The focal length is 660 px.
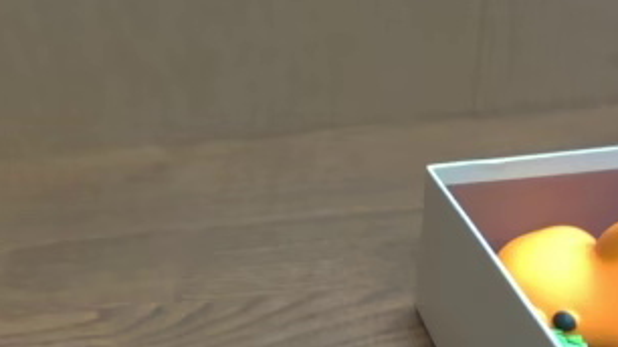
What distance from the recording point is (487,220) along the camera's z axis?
0.36 metres

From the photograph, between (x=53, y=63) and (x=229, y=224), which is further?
(x=53, y=63)

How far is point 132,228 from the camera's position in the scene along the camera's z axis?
1.540ft

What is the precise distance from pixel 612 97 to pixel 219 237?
403 millimetres

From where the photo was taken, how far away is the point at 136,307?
0.39 m

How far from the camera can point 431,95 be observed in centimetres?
61.8

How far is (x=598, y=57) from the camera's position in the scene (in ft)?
2.05

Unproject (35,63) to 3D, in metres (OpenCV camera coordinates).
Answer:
(-0.238, -0.096, 0.551)

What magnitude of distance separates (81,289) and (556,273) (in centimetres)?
27.4

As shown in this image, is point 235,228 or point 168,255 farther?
point 235,228

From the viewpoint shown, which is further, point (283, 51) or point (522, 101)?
point (522, 101)

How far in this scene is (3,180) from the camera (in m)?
0.55

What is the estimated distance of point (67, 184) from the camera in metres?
0.54

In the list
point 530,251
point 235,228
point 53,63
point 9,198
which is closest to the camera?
point 530,251

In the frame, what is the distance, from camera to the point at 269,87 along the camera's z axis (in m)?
0.59

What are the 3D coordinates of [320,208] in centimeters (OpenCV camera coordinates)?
(0.7, 2.7, 49.1)

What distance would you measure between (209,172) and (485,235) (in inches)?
10.15

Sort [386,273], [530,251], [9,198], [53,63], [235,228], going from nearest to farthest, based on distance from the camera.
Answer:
[530,251]
[386,273]
[235,228]
[9,198]
[53,63]

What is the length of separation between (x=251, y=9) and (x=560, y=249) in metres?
0.33

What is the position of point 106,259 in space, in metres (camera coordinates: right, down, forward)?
(-0.139, 0.059, 0.434)

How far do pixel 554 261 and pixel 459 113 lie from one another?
31.7 centimetres

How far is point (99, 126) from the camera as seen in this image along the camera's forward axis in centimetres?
58.4

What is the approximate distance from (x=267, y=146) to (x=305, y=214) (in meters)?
0.13
